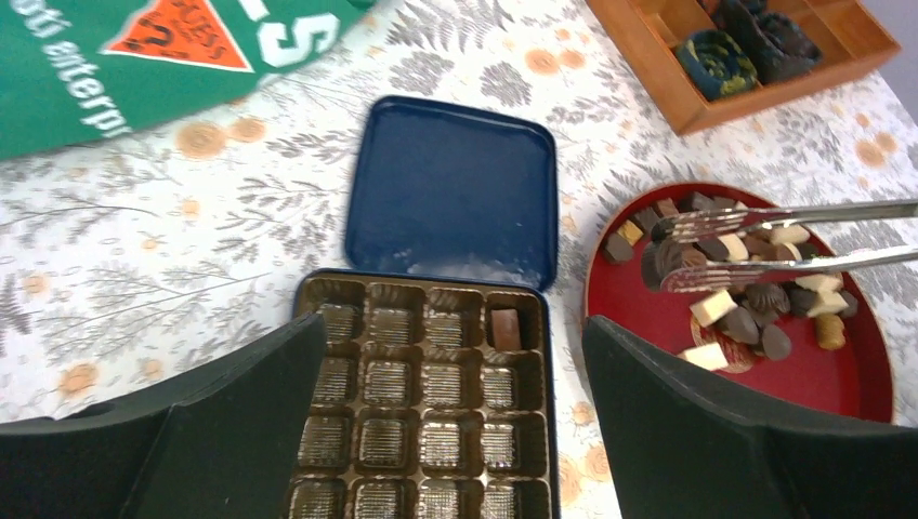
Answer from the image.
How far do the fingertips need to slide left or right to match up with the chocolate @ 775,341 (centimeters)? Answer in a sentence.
The left-right offset of the chocolate @ 775,341 with respect to the end effector is 28.3 centimeters right.
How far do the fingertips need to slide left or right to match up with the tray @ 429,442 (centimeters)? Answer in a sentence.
The left-right offset of the tray @ 429,442 with respect to the end effector is 2.2 centimeters left.
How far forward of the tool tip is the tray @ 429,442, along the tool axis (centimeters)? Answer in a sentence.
The gripper's remaining advance to be level with the tray @ 429,442 is 3.8 centimeters.
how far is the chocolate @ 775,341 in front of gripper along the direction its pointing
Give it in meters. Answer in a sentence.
The remaining forward travel before the fingers are even with the chocolate @ 775,341 is 0.131 meters.
